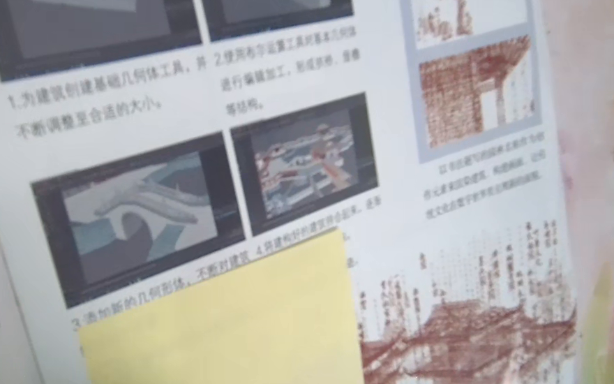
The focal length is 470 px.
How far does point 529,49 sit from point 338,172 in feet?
0.29

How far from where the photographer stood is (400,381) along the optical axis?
6.04 inches

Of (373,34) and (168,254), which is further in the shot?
(373,34)

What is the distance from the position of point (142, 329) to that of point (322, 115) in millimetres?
70

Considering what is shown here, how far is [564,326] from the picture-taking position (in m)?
0.21

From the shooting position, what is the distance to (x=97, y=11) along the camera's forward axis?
9.3cm

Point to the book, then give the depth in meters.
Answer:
[236, 82], 0.115 meters

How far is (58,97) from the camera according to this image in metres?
0.09

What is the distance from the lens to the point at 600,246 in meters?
0.23

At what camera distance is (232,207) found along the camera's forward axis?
0.11m

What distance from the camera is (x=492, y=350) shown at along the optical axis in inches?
7.05

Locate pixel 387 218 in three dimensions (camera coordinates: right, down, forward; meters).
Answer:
(0.021, 0.008, 0.147)

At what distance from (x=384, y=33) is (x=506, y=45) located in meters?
0.05

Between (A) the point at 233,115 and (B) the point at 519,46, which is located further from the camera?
(B) the point at 519,46

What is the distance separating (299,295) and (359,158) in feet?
0.13

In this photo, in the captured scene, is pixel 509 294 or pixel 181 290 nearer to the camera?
pixel 181 290

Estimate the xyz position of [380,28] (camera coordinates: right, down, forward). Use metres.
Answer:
(0.017, -0.041, 0.144)

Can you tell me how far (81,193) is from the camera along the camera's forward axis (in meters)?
0.09
